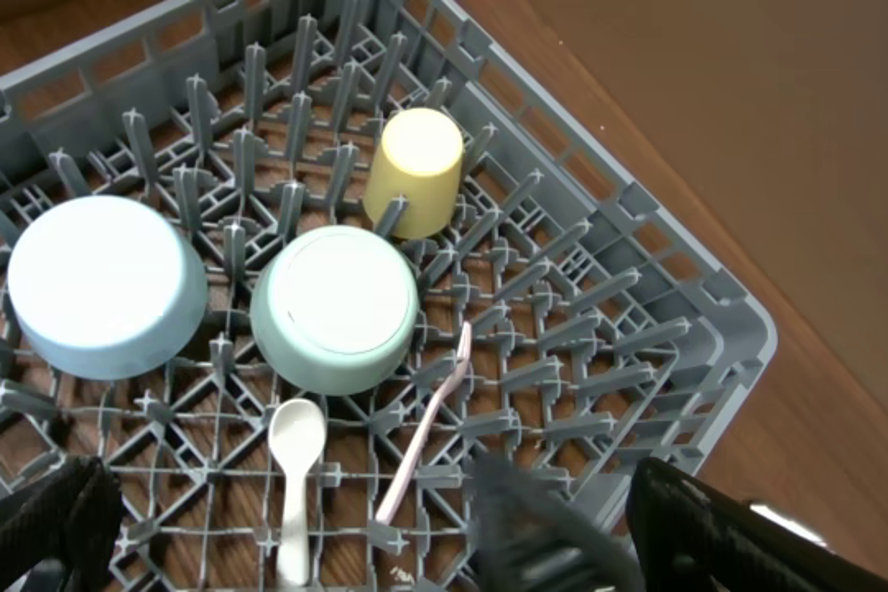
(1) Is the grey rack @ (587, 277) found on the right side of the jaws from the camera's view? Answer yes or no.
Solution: yes
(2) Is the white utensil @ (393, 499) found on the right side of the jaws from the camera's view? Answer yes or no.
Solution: yes
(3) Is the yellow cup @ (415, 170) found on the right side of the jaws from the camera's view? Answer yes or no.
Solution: yes
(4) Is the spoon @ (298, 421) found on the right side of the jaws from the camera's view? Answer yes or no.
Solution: no
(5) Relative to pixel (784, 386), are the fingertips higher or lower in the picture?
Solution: lower
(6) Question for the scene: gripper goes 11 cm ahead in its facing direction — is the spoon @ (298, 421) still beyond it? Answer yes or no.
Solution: yes
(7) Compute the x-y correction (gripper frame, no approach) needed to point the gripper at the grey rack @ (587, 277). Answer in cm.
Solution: 19.3 cm right, 12.6 cm down
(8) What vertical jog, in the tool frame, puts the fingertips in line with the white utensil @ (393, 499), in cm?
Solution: 21.8 cm down
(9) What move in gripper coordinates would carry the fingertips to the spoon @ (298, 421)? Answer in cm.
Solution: 5.3 cm left, 16.7 cm down, 22.2 cm forward
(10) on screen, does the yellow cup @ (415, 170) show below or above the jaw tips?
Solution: above
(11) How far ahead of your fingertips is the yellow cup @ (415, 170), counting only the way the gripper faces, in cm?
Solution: 29.9 cm
